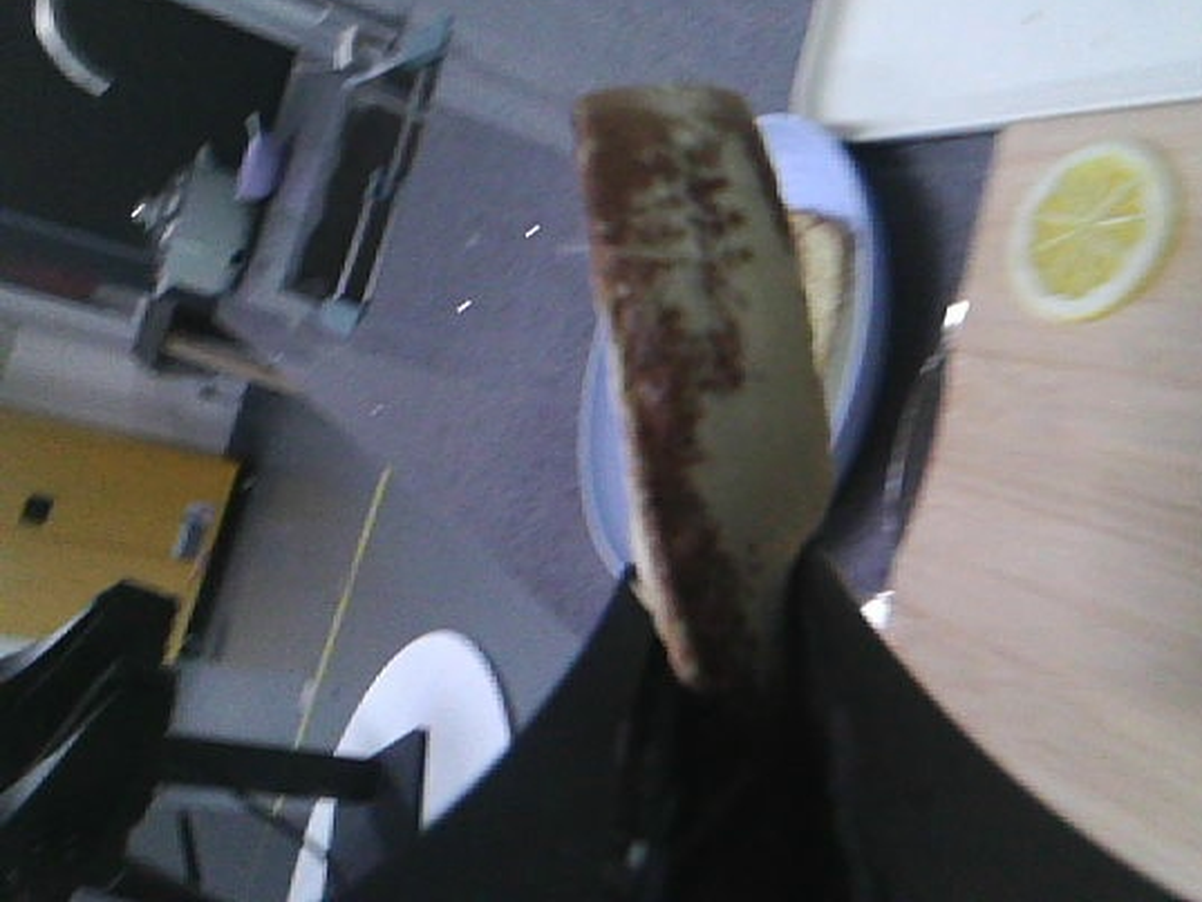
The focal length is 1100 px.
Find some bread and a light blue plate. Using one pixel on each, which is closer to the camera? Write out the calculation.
Bread: at (695, 254), depth ≈ 9.8 cm
Light blue plate: at (818, 180), depth ≈ 46.3 cm
Compare the depths: 9.8 < 46.3
Closer: bread
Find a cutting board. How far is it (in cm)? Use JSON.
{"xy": [1167, 560], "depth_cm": 28.5}
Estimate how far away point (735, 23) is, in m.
0.630
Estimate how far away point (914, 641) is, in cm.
35.0
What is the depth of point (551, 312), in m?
0.731
